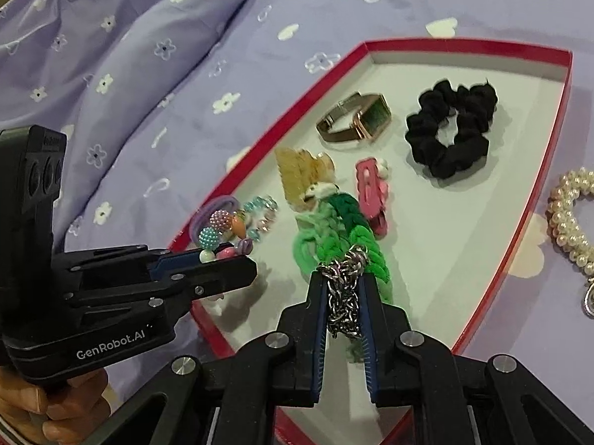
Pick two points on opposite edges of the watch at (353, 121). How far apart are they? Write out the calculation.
Actual size ≈ 5.9 cm
Opposite edges: (321, 139), (387, 103)
Apparent size = √((387 - 321)² + (139 - 103)²) = 75 px
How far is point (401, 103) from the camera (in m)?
0.239
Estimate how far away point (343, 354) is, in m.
0.136
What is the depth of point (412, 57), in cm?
26.5
